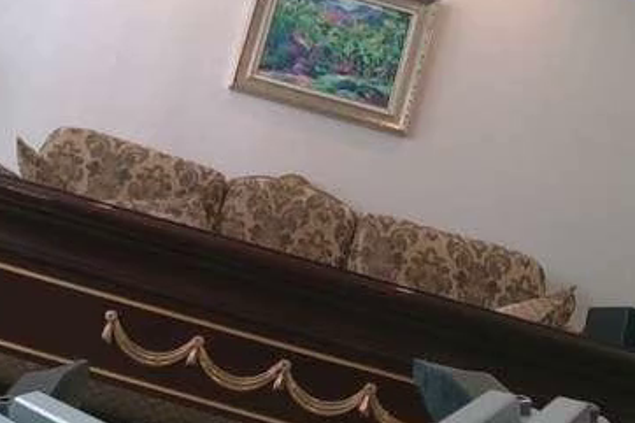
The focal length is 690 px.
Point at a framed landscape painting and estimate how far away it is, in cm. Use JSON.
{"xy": [335, 44], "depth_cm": 303.0}
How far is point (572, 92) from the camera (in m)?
2.999
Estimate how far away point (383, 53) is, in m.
3.021
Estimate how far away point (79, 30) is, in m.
3.054
